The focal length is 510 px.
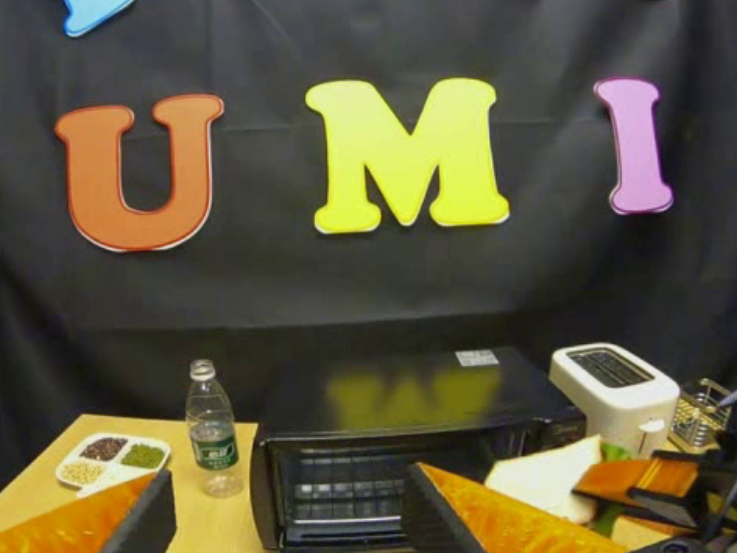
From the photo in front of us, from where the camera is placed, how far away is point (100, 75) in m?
0.746

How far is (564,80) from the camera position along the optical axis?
828 millimetres

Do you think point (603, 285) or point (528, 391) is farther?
point (603, 285)

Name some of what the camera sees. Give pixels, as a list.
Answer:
- open electric oven (396, 447)

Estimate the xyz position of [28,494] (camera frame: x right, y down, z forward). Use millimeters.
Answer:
(-450, 352, 503)

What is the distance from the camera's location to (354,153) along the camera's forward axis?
2.718 feet

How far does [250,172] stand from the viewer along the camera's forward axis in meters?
0.807

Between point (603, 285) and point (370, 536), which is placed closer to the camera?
point (370, 536)

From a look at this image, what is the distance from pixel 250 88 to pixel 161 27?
23.0 cm

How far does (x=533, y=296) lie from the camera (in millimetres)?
861

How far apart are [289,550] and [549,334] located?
623 millimetres

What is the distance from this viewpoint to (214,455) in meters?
0.575

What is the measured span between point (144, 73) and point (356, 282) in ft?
1.885

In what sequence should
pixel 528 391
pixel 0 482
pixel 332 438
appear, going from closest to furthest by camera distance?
1. pixel 332 438
2. pixel 528 391
3. pixel 0 482

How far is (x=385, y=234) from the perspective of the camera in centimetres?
83.5

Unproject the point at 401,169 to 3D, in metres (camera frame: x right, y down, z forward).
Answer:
(0.060, -0.209, 0.839)

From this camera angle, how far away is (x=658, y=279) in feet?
2.912

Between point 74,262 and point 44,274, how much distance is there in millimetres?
67
